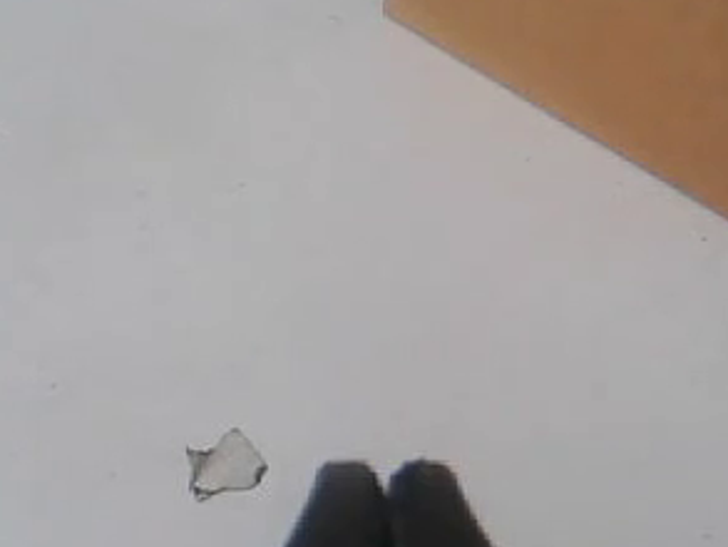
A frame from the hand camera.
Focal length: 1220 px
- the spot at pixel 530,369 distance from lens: 0.339 meters
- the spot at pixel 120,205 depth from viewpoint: 0.424 meters
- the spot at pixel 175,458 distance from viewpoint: 0.329 meters
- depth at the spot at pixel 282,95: 0.466 meters
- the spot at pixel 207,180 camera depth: 0.429 meters
